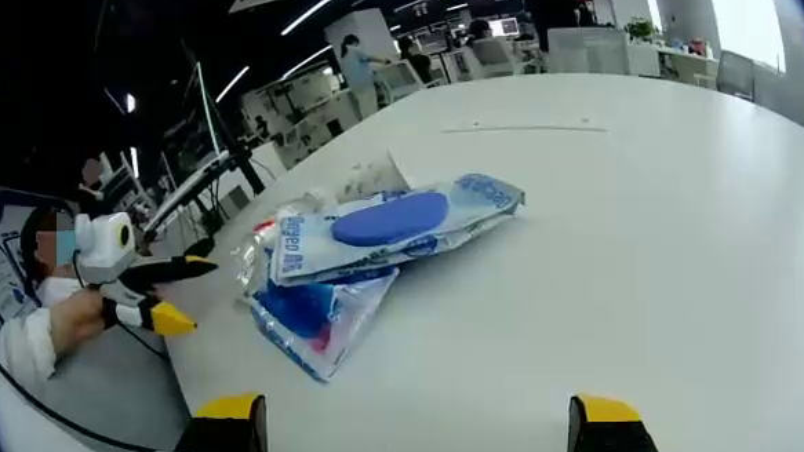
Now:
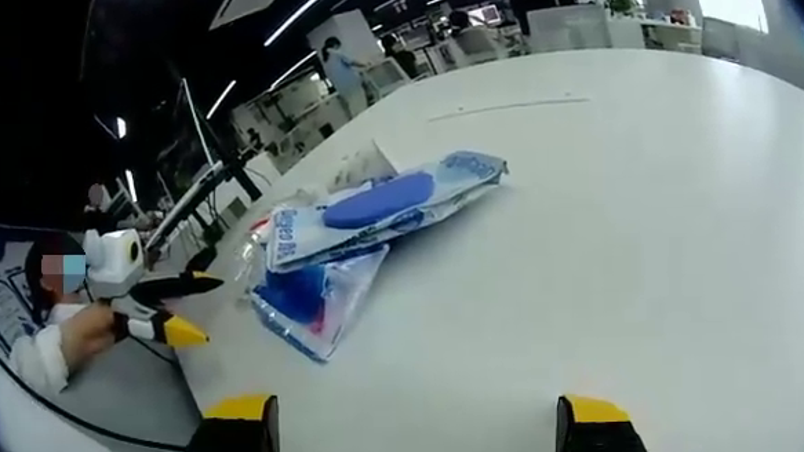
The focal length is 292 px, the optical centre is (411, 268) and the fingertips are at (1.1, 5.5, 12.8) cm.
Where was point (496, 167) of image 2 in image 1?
[513, 197]
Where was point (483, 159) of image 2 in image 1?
[500, 186]
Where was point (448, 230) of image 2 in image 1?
[462, 256]
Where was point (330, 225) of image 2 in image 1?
[338, 239]
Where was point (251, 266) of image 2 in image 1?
[252, 269]
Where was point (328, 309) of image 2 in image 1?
[334, 331]
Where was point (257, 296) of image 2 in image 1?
[256, 302]
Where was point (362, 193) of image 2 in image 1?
[372, 207]
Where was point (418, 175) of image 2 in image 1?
[431, 194]
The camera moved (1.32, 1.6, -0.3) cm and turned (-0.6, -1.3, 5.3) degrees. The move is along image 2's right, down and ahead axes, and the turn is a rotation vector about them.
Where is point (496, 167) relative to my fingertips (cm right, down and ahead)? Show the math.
Same point in image 1: (513, 197)
Lens distortion: small
Corrected for the turn = (513, 197) rotated by (0.6, 1.3, -5.3) degrees = (514, 184)
Parallax in x = 514 - 496 = 18 px
Pixels from centre = 514 - 411 = 103 px
Depth = (focal length · move right - pixels from centre · move ahead) / parallax = (292 · 1.32 - 103 · (-0.3)) / 18 = (385.44 - (-30.9)) / 18 = 416.34 / 18 = 23.1 cm
Right of the camera ≈ 7.2 cm
Down from the camera ≈ -8.6 cm
From the fingertips = (right, down, depth) - fingertips = (7.2, -8.6, 23.1) - (1.1, 5.5, 12.8) = (6.1, -14.1, 10.3) cm
Between the fingers? no
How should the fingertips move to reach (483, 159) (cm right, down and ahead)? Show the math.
Same point in image 1: (500, 186)
Lens distortion: small
Corrected for the turn = (500, 186) rotated by (0.6, 1.3, -5.3) degrees = (499, 174)
Parallax in x = 499 - 483 = 16 px
Pixels from centre = 499 - 411 = 88 px
Depth = (focal length · move right - pixels from centre · move ahead) / parallax = (292 · 1.32 - 88 · (-0.3)) / 16 = (385.44 - (-26.4)) / 16 = 411.84 / 16 = 25.7 cm
Right of the camera ≈ 6.8 cm
Down from the camera ≈ -10.4 cm
From the fingertips = (right, down, depth) - fingertips = (6.8, -10.4, 25.7) - (1.1, 5.5, 12.8) = (5.7, -15.9, 12.9) cm
Between the fingers? no
